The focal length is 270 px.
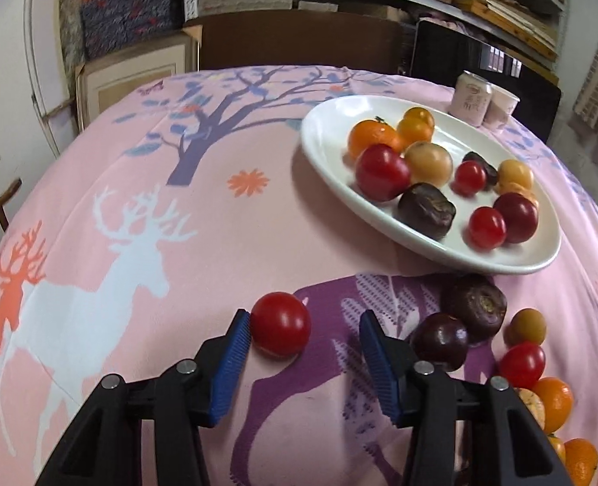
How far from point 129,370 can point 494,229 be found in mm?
237

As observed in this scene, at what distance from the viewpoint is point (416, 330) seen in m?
0.119

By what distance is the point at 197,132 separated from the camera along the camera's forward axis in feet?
0.866

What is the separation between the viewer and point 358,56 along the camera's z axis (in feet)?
2.923

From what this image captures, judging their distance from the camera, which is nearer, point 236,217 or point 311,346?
point 311,346

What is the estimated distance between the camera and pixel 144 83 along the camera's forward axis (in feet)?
2.734

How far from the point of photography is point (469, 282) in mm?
131

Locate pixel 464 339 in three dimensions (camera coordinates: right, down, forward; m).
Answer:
(0.082, 0.047, 0.107)

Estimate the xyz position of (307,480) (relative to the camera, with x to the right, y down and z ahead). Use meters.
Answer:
(0.003, 0.104, 0.082)

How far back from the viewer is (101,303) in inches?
4.98

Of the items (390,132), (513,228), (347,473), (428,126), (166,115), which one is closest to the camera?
(347,473)

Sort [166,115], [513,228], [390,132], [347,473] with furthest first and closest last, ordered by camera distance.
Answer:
[166,115] > [390,132] > [513,228] > [347,473]

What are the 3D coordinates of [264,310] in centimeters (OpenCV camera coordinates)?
(-1.5, 2.9, 11.2)

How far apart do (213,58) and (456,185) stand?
3.510 ft

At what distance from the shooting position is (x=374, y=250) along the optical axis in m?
0.167

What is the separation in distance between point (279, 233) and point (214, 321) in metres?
0.071

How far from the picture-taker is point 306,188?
203 millimetres

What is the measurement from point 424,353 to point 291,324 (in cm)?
6.6

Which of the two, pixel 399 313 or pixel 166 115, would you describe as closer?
pixel 399 313

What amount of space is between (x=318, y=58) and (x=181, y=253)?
1071 millimetres

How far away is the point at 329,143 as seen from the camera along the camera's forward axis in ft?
0.727

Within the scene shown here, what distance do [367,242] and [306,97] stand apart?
0.266 meters

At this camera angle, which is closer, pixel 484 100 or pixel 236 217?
pixel 236 217
